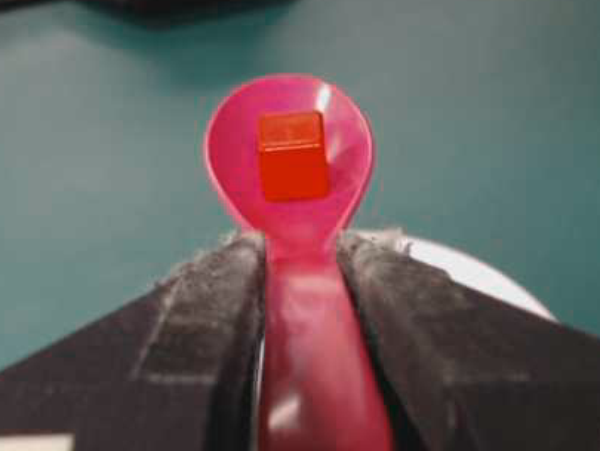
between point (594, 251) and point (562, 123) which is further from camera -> point (562, 123)
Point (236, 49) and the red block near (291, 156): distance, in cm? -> approx. 39.0 centimeters
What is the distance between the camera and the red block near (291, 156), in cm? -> approx. 18.4 centimeters
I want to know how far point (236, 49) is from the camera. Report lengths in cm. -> approx. 56.1 centimeters
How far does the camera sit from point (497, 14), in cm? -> approx. 55.6 centimeters
